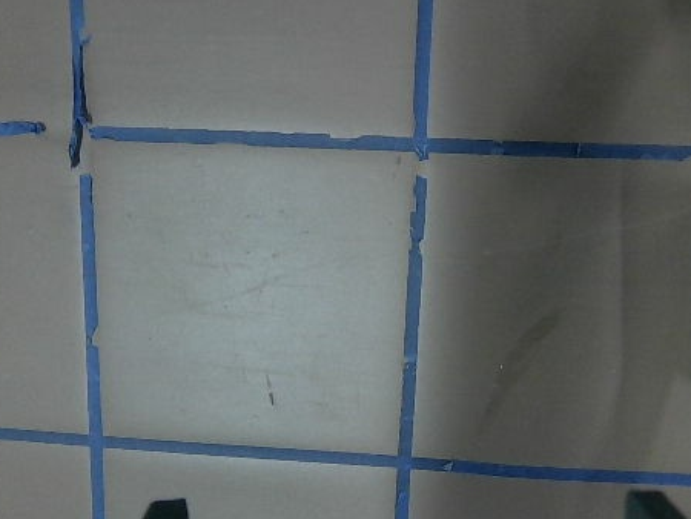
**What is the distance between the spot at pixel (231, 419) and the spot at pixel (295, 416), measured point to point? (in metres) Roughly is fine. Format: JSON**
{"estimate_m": 0.05}

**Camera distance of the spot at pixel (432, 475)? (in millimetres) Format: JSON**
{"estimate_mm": 532}

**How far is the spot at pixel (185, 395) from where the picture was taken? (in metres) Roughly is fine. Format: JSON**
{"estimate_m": 0.54}

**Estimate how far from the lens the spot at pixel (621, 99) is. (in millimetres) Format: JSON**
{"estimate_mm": 464}

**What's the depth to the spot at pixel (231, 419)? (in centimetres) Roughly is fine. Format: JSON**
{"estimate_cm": 54}

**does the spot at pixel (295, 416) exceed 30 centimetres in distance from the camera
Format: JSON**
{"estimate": true}

